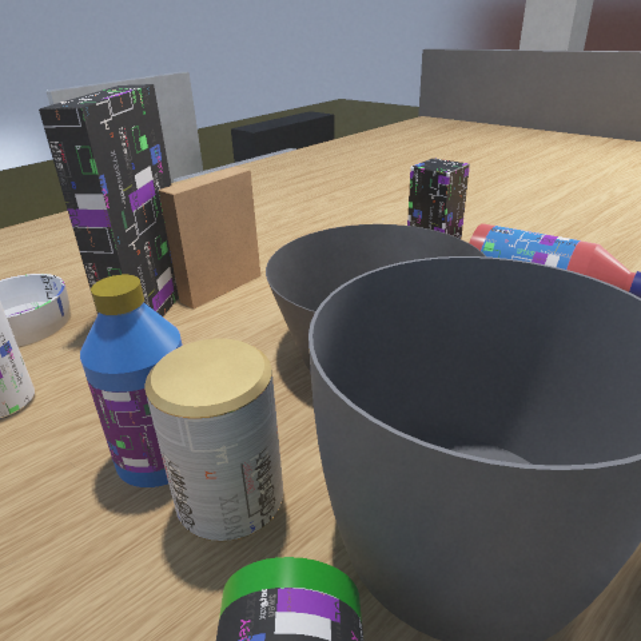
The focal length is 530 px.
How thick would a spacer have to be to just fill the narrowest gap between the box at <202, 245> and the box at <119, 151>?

Approx. 0.5 cm

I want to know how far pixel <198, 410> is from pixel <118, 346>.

Approx. 8.1 cm

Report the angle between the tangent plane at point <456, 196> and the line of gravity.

Approx. 0 degrees

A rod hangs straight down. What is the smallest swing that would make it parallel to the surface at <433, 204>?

Approx. 0 degrees

